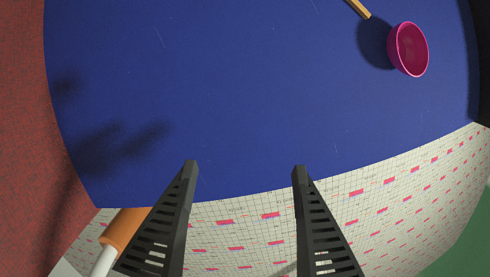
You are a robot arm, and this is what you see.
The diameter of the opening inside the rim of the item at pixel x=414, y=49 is 3.0 inches.
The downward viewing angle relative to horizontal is 71 deg.
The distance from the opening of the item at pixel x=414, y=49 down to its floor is 1.5 inches.
